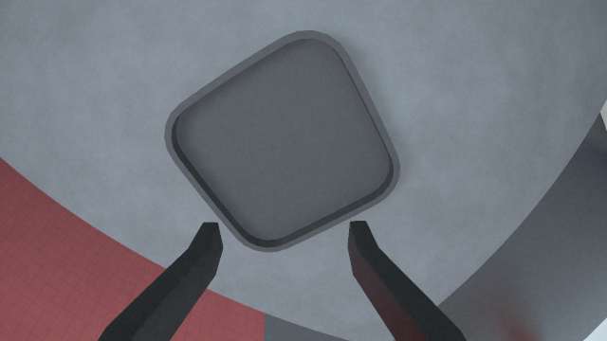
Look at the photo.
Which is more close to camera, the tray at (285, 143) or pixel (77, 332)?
Looks like the tray at (285, 143).
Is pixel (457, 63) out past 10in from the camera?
No.
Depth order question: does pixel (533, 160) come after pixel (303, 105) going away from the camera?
Yes.
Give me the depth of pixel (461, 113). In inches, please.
Its depth is about 8.1in.
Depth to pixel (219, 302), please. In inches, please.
Approximately 26.1in.
